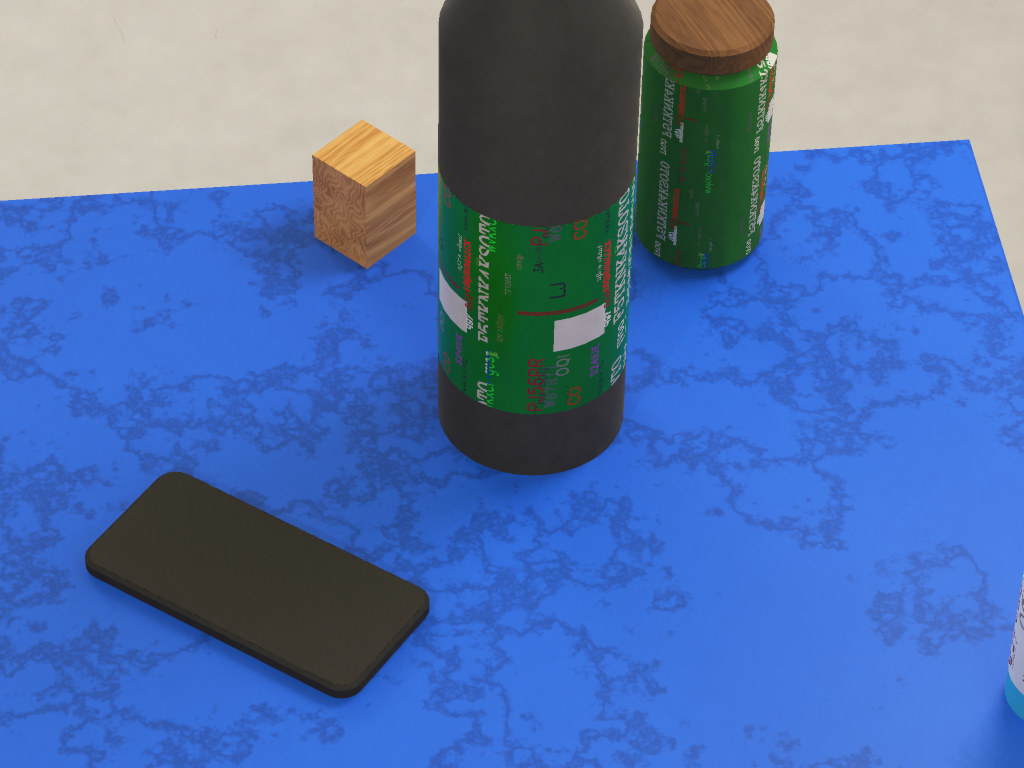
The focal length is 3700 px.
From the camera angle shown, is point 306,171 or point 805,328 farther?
point 306,171

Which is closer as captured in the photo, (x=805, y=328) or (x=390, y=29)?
(x=805, y=328)

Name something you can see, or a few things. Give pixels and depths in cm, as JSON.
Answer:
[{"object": "phone", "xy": [258, 584], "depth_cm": 165.7}, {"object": "jar", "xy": [705, 130], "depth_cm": 175.2}]

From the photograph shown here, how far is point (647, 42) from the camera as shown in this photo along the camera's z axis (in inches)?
69.15

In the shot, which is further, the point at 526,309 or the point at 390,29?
the point at 390,29

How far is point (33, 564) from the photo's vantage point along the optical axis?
5.494ft

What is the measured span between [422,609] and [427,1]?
6.099 feet

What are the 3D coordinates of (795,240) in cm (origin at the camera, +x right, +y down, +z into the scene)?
(14.1, -7.1, 183.9)

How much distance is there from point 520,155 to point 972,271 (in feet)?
1.086

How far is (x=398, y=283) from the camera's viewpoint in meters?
1.812

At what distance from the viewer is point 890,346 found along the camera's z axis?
1.785m

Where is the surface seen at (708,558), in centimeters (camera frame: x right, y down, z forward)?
(8.9, 7.9, 168.4)

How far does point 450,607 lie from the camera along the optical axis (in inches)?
65.35

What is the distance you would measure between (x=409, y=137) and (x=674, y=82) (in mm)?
1583

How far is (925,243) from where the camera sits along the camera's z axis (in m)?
1.839

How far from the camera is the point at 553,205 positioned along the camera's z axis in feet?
5.260

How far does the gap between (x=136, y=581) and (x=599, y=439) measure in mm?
227

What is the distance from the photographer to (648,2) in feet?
11.333
